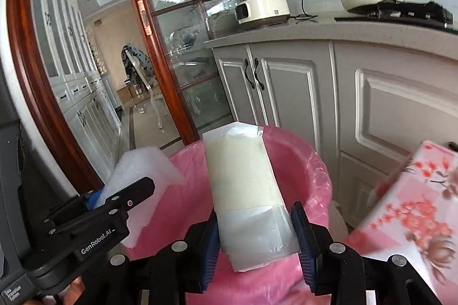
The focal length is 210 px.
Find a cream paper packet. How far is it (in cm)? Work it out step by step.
Position in the image: (245, 190)
Endpoints: (213, 205), (277, 185)
Apparent size = sqrt((277 - 213)^2 + (205 - 185)^2) = 67 px
True size: about 3.7 cm
Distance from the camera = focal length * true size / apparent size = 210 * 3.7 / 67 = 11.6 cm
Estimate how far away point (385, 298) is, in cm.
5.4
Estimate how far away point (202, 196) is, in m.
0.34
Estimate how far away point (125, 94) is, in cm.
435.6
